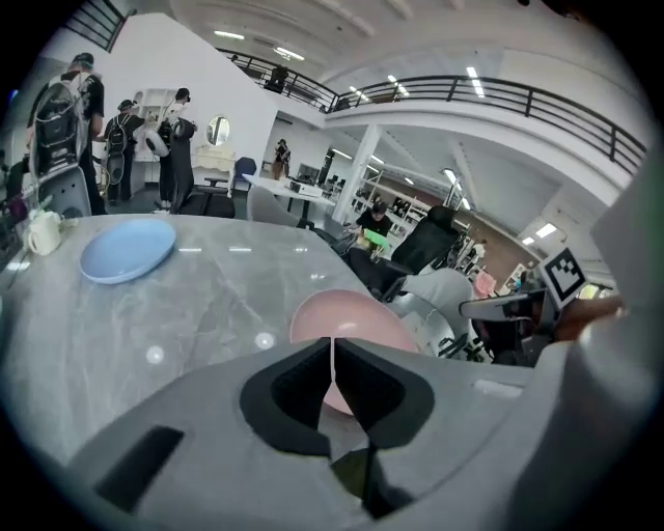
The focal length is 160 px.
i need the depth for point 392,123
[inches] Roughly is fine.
Roughly 92 inches from the viewpoint.
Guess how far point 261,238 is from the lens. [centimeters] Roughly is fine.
It's about 48 centimeters away.
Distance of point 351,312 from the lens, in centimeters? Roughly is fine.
Approximately 35 centimeters.
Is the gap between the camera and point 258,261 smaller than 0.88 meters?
yes
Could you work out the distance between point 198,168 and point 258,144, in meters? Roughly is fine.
Approximately 1.32 meters.
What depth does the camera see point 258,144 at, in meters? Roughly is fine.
2.70 meters.
